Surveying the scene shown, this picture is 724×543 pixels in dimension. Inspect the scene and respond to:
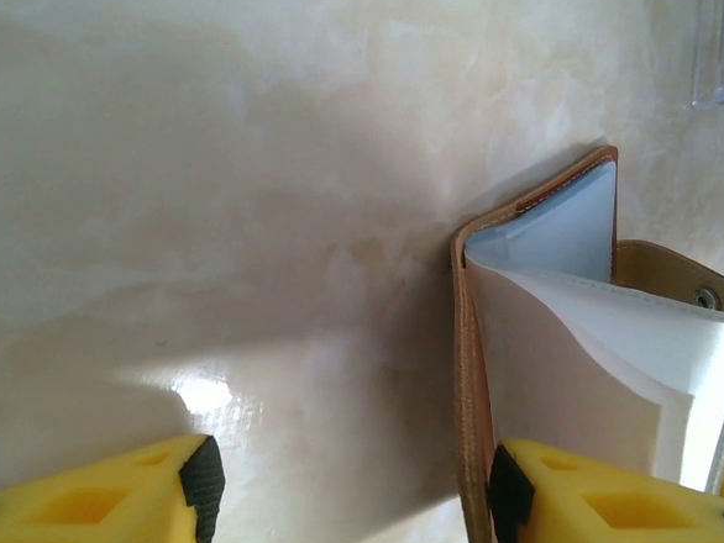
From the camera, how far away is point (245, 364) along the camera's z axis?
0.101m

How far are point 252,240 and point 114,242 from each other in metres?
0.025

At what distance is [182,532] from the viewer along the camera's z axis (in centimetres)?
7.3

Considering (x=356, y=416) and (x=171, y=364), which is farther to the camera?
(x=356, y=416)

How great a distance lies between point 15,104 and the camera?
67mm

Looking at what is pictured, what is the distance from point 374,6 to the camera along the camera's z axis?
100 millimetres

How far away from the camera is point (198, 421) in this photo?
0.316 feet

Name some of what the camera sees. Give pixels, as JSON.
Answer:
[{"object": "wallet", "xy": [465, 353]}]

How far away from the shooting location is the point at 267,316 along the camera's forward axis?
0.101 m

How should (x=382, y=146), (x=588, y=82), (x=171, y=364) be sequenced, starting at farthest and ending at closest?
(x=588, y=82) > (x=382, y=146) > (x=171, y=364)

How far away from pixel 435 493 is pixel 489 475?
63mm

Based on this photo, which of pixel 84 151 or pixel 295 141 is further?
pixel 295 141

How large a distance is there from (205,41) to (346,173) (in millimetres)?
38

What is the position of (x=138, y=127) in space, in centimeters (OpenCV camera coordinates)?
(-3.6, -2.3, 7.7)

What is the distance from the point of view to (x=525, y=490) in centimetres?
7.6

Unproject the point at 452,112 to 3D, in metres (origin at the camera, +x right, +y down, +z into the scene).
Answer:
(0.022, -0.039, 0.122)

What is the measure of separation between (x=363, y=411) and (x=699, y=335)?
76 mm

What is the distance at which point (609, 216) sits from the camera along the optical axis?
0.159 metres
